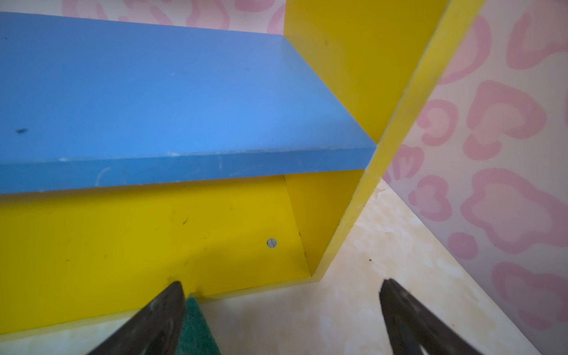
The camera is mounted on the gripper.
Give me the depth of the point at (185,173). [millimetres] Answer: ~74 mm
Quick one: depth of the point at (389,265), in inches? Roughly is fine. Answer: ~8 in
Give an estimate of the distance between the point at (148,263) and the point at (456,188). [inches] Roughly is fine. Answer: ~14 in
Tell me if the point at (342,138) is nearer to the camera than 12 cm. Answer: yes
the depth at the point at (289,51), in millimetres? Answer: ~173 mm
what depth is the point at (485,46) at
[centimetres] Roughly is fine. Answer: ~21 cm
